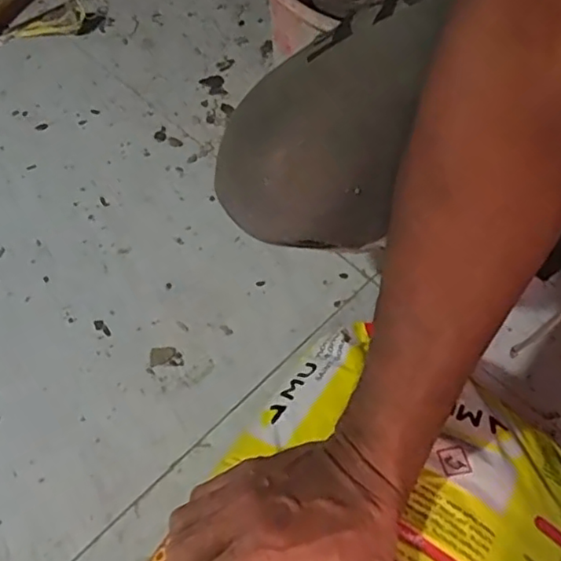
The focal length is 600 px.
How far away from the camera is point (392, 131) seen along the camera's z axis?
35.6 cm

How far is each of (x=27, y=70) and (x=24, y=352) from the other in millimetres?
436

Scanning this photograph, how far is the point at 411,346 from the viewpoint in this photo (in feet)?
1.157

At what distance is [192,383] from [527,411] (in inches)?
12.16

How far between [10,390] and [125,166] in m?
0.293

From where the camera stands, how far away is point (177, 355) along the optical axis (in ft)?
1.934

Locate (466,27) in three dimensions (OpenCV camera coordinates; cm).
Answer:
(9.0, -12.3, 29.3)

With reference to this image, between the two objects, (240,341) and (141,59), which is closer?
(240,341)

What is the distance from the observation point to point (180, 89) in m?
0.781

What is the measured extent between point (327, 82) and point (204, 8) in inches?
23.94

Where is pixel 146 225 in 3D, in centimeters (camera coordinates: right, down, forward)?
(-15.2, -6.3, 66.3)

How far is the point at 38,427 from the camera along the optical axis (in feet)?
1.773

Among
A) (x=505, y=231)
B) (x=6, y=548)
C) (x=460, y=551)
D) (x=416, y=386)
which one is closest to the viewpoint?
(x=505, y=231)

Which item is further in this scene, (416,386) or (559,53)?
(416,386)

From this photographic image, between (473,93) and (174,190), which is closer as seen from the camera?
(473,93)

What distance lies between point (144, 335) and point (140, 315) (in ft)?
0.075

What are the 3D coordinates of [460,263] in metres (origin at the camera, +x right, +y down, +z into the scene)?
(0.093, -0.010, 0.331)

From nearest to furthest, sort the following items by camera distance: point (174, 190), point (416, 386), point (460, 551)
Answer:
point (416, 386) → point (460, 551) → point (174, 190)

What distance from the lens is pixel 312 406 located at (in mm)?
454

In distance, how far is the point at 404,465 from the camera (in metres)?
0.370

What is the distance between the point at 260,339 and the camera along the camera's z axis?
61.0 centimetres

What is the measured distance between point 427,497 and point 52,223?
1.544 ft

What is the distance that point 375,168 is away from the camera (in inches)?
14.32
